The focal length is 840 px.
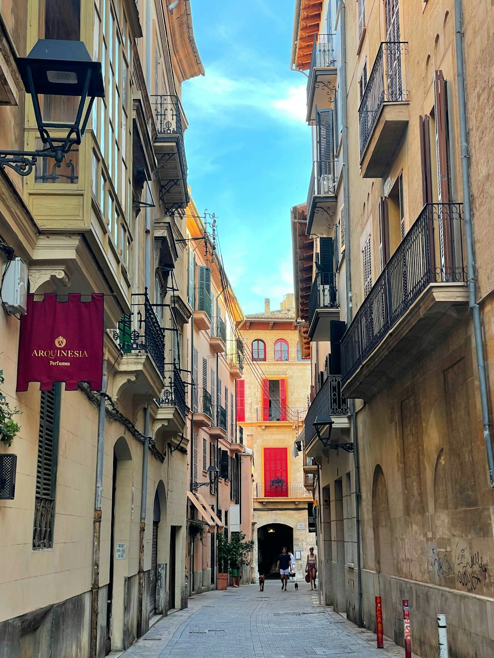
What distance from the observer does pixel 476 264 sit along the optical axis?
31.8 feet

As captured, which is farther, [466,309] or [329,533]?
[329,533]

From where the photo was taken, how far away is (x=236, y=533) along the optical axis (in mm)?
40875

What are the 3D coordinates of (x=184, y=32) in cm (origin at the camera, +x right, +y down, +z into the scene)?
(-181, -860, 2436)

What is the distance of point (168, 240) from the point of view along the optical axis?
790 inches

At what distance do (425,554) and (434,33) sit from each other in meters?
7.50

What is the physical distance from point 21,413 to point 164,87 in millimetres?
15846

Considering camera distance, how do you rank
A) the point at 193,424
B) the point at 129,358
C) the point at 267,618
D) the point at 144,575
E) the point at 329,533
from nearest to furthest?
the point at 129,358, the point at 144,575, the point at 267,618, the point at 329,533, the point at 193,424

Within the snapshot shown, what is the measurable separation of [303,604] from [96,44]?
21126 mm

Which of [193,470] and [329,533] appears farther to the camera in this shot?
[193,470]

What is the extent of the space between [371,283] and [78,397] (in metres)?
7.87

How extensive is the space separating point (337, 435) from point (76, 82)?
15.3 metres

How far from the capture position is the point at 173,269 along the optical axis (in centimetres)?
2219

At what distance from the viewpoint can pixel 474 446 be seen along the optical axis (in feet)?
32.3

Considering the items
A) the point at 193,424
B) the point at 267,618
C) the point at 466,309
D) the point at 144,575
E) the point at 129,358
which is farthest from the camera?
the point at 193,424

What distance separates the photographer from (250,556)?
5062 cm

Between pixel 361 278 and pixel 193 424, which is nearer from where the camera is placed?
pixel 361 278

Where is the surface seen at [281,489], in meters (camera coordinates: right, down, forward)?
(2.31, 10.63, 55.69)

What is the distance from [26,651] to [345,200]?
46.6ft

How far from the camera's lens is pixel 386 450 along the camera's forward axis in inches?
602

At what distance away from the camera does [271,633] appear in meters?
17.6

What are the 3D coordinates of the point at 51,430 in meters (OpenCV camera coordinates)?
(-2.30, 1.20, 9.89)

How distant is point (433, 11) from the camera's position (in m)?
11.8
